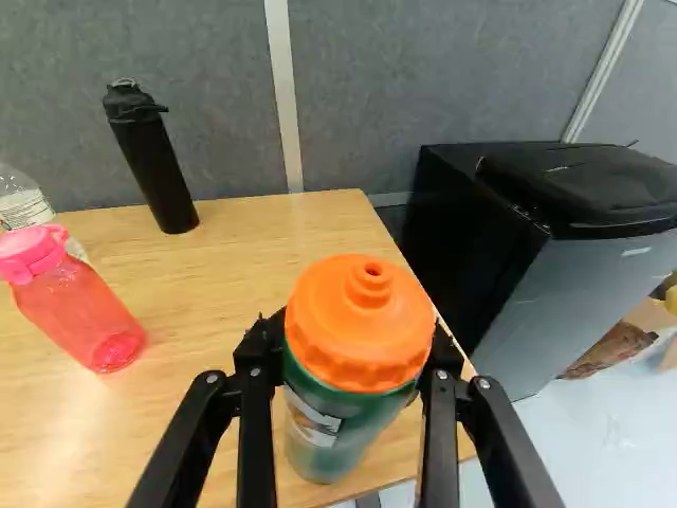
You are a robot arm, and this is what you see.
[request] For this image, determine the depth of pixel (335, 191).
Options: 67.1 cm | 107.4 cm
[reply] 67.1 cm
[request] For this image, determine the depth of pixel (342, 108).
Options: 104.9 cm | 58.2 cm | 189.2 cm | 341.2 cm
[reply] 58.2 cm
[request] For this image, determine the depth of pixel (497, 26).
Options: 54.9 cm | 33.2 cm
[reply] 54.9 cm
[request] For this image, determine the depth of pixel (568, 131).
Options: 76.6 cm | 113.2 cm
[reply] 76.6 cm
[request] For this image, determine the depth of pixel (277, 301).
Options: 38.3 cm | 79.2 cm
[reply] 38.3 cm
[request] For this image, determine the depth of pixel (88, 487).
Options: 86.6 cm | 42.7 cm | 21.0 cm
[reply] 21.0 cm
